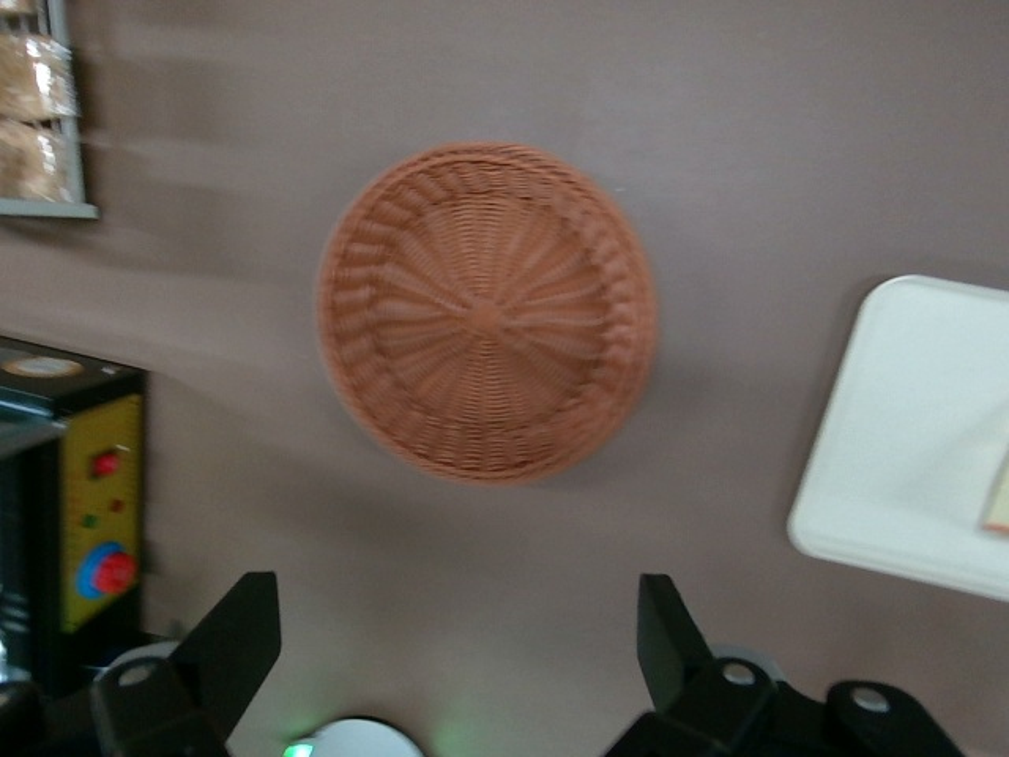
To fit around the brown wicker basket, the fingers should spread 292 millimetres.
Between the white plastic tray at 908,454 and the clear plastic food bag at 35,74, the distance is 844 millimetres.
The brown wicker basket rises 61 millimetres from the table.
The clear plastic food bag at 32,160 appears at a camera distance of 554 millimetres.
